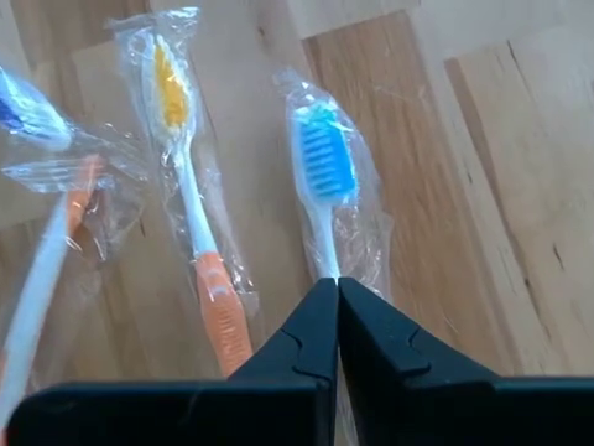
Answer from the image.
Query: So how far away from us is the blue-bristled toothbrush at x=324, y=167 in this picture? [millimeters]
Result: 123
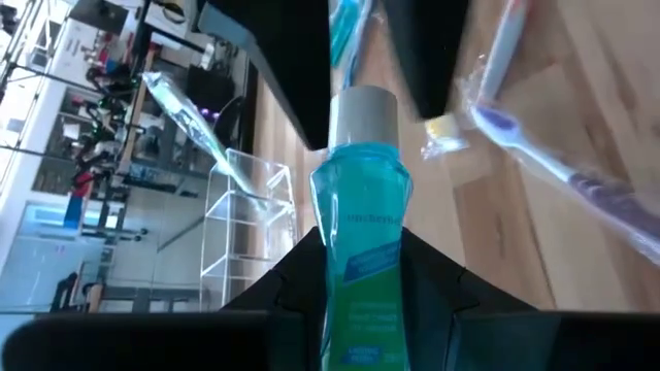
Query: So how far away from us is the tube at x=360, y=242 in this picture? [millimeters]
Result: 86
